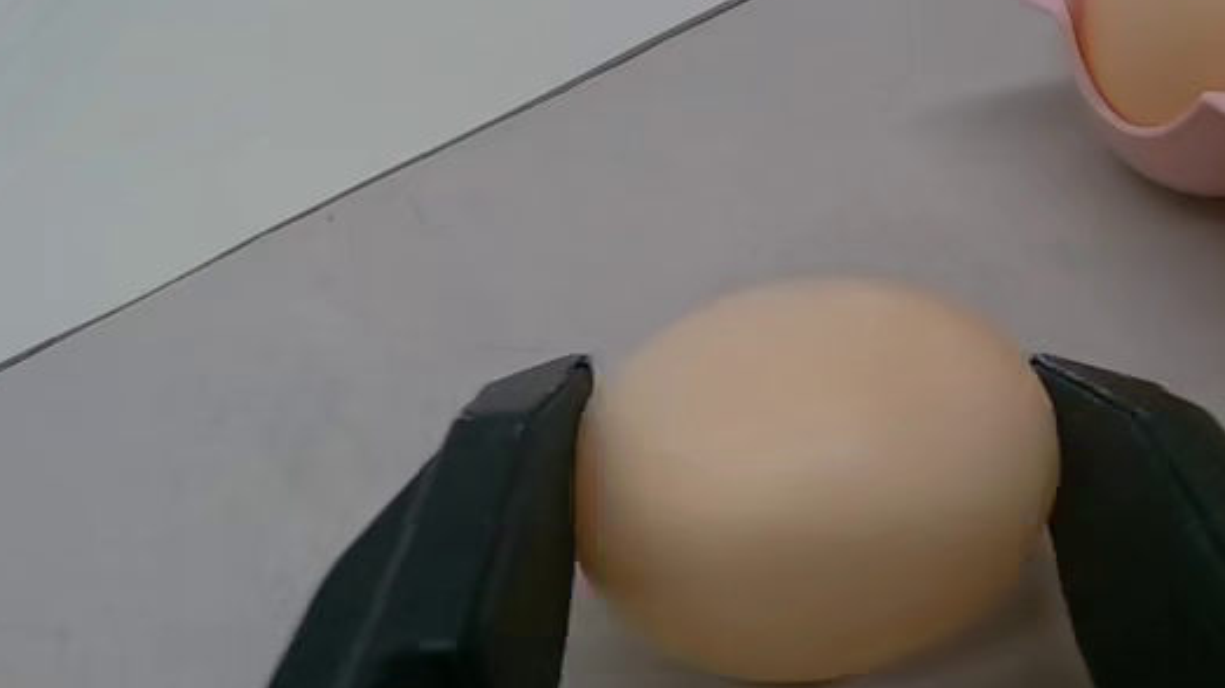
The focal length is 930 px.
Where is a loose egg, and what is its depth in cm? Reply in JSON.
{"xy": [813, 473], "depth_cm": 8.0}
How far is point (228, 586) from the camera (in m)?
0.113
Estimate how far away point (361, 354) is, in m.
0.134
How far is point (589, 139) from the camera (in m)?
0.158
